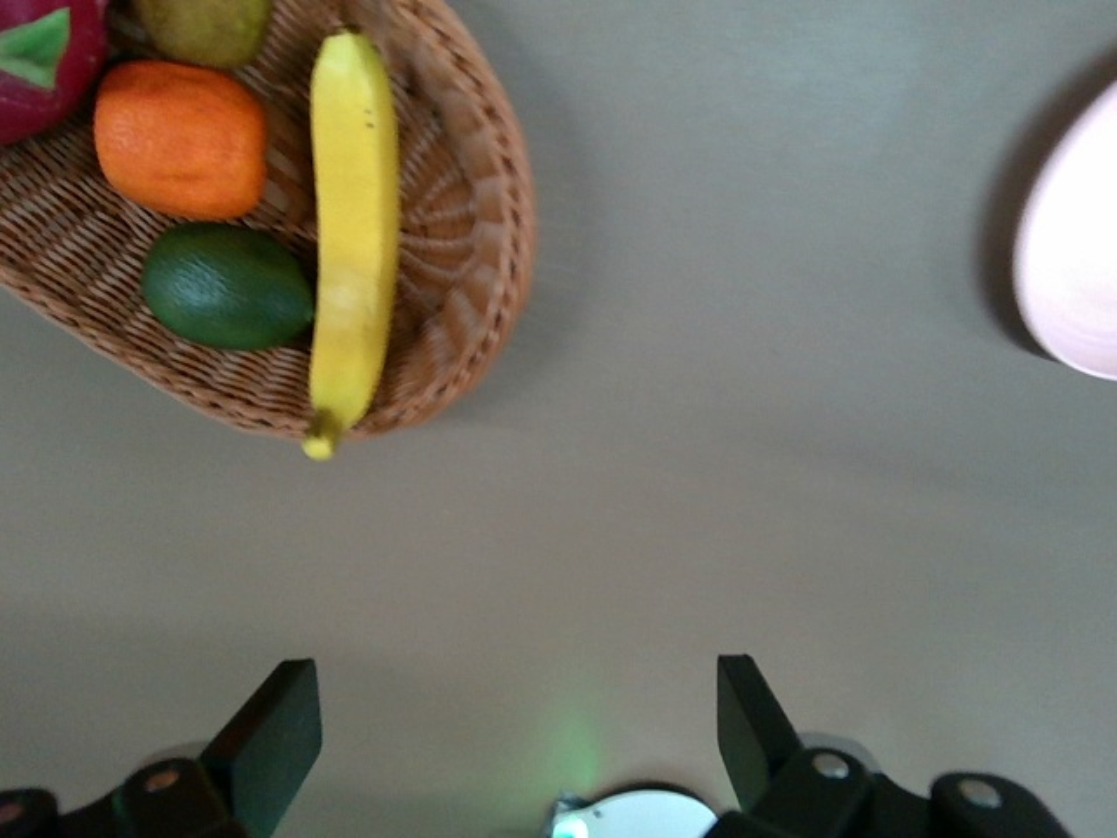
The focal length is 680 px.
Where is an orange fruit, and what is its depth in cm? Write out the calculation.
Position in the image: (180, 131)
Endpoints: (180, 65), (180, 215)
Size in pixels = 215 - 65 = 150 px
True size ≈ 6.4 cm
Distance = focal length · true size / size in pixels = 680 · 6.4 / 150 = 29.0 cm
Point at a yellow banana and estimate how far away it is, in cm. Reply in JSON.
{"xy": [355, 131], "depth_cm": 30.4}
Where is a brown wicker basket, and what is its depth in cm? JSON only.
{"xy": [75, 243], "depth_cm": 35.1}
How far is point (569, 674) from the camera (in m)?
0.56
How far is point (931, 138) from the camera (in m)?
0.37
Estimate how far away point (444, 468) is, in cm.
46.7
